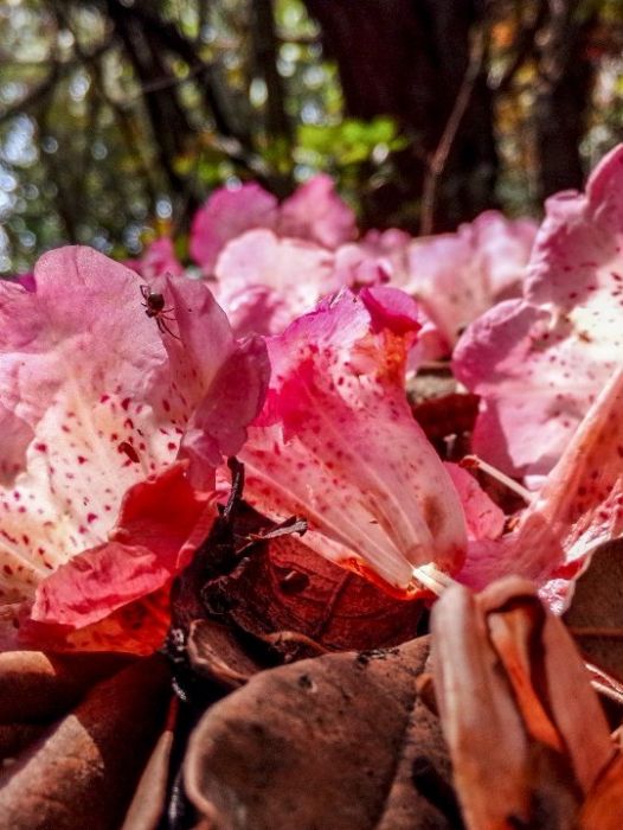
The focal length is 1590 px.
Prompt: Which has the larger distance to the camera, the brown leaf with curled edge @ (325, 749) or the pink flower @ (353, 444)?
Response: The pink flower.

Prompt: How far into the scene is the spider on flower @ (158, 310), counting from the camera?
Response: 22.0 centimetres.

